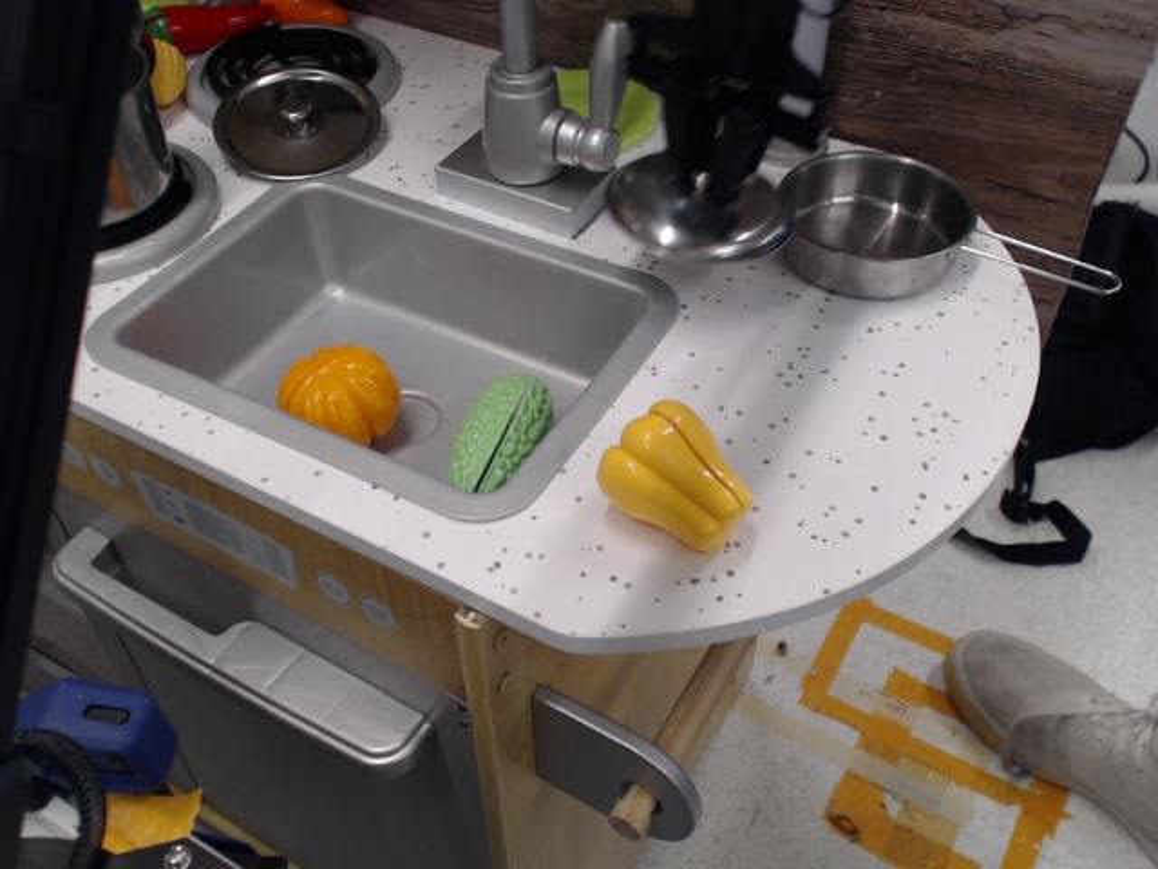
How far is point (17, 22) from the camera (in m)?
0.157
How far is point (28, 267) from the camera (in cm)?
17.1
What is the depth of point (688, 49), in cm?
48.4
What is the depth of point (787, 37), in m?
0.490
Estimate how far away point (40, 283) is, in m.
0.174
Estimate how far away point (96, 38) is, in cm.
16.8
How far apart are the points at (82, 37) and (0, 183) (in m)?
0.026
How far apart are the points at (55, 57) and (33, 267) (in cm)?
3.2
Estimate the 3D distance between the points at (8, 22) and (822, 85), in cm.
37.2
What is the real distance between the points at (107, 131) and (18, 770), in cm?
11.7
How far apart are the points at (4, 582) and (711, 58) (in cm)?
37.7
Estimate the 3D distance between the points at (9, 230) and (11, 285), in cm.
0.9
